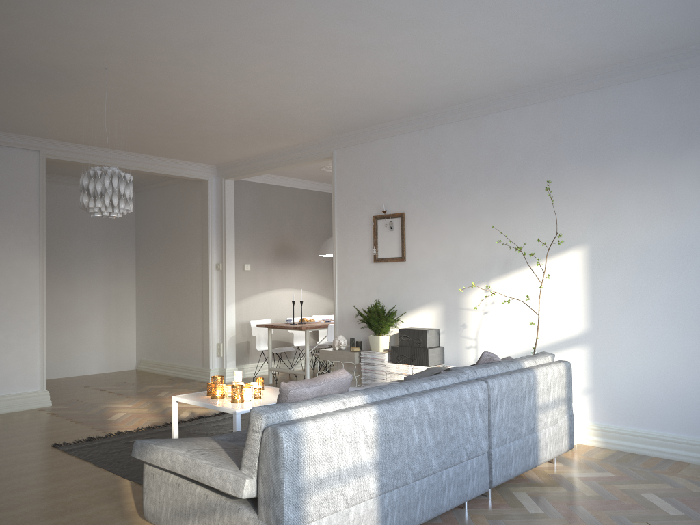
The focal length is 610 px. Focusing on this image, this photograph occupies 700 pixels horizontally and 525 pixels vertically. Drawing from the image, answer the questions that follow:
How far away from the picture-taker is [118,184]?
4239 mm

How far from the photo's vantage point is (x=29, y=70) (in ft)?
14.2

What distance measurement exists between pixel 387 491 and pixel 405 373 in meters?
2.79

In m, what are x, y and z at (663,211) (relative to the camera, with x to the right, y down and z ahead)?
(2.19, -0.42, 4.23)

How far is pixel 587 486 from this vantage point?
3.63 metres

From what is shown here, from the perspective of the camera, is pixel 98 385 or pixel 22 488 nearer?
pixel 22 488

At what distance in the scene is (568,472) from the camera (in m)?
3.91

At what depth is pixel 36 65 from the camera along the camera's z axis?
423 centimetres

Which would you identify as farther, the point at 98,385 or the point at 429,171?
the point at 98,385

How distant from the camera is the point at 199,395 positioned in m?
4.03

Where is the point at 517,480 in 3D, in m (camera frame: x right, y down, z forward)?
(1.04, 1.29, 3.76)

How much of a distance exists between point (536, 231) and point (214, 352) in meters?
4.60

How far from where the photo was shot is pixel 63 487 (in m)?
3.73

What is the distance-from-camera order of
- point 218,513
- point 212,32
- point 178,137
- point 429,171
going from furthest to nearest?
point 178,137
point 429,171
point 212,32
point 218,513

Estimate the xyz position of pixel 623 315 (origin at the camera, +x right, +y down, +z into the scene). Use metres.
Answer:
(1.99, 0.32, 4.41)

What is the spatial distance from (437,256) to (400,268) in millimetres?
441

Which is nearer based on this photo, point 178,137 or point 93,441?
point 93,441

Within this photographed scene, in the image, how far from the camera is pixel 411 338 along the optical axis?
548 cm

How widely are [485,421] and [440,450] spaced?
0.42 m

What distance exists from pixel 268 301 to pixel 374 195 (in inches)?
120

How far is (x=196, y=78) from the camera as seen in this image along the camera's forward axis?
14.9 feet

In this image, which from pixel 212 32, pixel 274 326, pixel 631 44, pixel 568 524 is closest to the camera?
pixel 568 524

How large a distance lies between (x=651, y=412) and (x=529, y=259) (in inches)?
56.4
